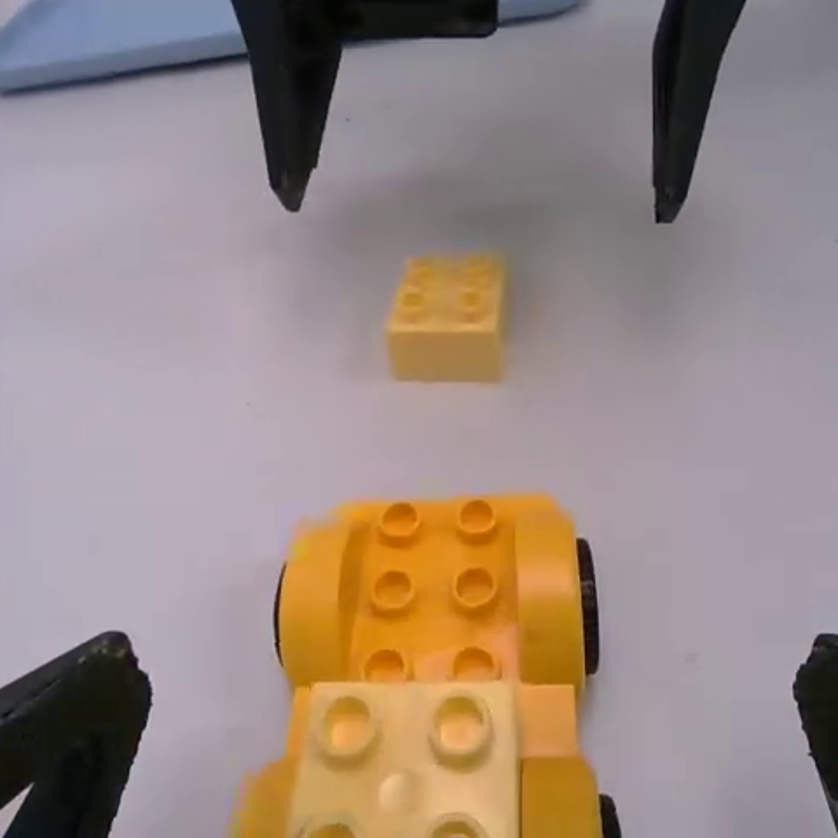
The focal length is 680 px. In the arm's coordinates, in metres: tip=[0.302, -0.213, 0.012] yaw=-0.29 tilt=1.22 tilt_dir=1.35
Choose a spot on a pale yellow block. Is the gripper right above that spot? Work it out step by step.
Pale yellow block: at (402, 744)
Going straight down, the gripper lands at: (482, 708)
Error right in the picture ≈ -0.012 m
Error up in the picture ≈ -0.005 m
Picture right, in the arm's axes = (cos(yaw), sin(yaw)) = (cos(-0.29), sin(-0.29)) = (0.958, -0.286)
Picture up, in the arm's axes = (-sin(yaw), cos(yaw)) = (0.286, 0.958)
Move = error right × picture right + error up × picture up = -0.012 × (0.958, -0.286) + (-0.005) × (0.286, 0.958) = (-0.013, -0.001) m
New position = tip + move = (0.302, -0.213) + (-0.013, -0.001) = (0.289, -0.214) m
Distance to move = √((-0.013)² + (-0.001)²) = 0.013 m
Lined up (within 0.02 m)? 0.013 < 0.02, so yes
